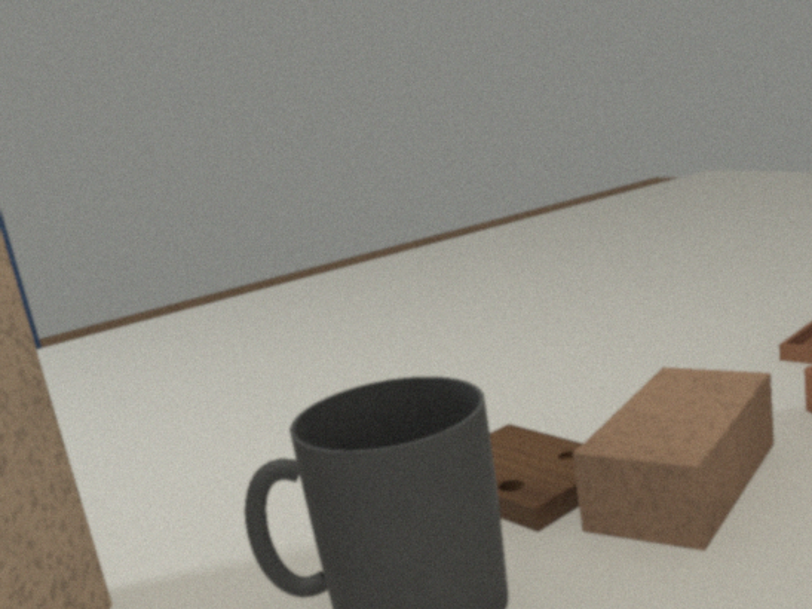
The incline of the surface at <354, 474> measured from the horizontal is 90 degrees.
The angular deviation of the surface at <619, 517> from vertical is 0 degrees.
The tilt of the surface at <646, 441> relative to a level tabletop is 0 degrees.
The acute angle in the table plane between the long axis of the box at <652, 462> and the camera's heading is 38 degrees.
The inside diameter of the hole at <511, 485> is 15mm.
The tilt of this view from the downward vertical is 76 degrees.
